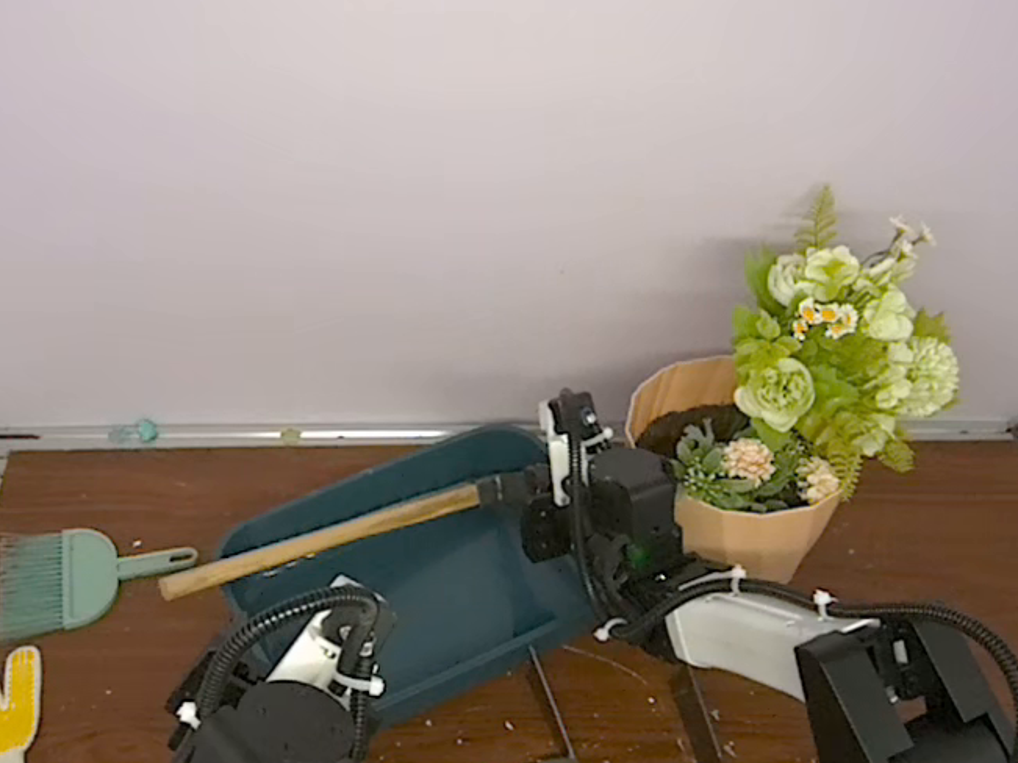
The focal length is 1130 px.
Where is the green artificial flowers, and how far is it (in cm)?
(837, 376), 89.7 cm
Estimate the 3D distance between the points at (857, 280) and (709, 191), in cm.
19.9
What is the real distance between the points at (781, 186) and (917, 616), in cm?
52.0
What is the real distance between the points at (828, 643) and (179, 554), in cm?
68.1
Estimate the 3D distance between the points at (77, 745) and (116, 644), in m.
0.116
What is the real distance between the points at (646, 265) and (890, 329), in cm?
29.2
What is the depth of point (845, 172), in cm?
103.0
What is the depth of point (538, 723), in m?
1.004
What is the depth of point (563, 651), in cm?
104.4
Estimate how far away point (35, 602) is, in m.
1.101
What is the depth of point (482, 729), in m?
1.007
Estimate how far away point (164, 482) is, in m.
1.214
